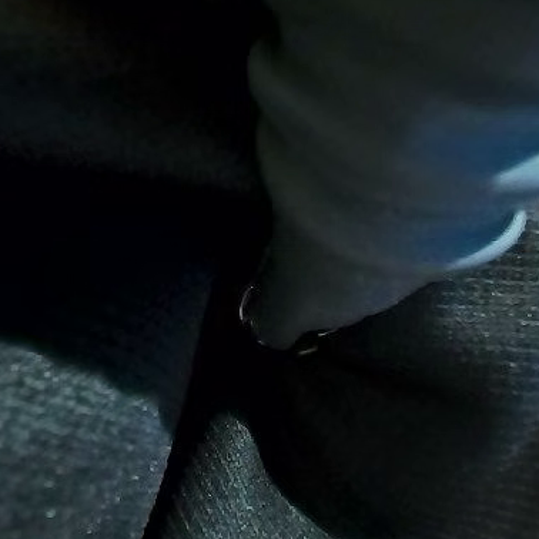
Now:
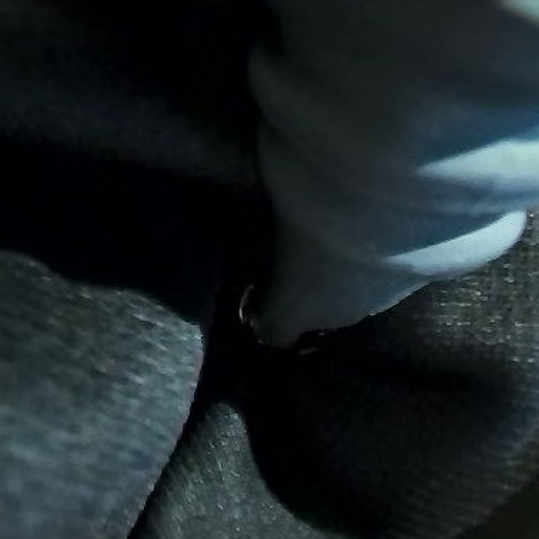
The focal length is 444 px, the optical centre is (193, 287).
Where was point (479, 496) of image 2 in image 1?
on the gripper
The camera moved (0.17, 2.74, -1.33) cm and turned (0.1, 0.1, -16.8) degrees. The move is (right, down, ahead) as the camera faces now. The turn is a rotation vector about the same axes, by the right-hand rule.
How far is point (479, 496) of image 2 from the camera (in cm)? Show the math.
Same point in image 1: it moves with the camera, so can't triangulate
Depth by eye ≈ 6.5 cm
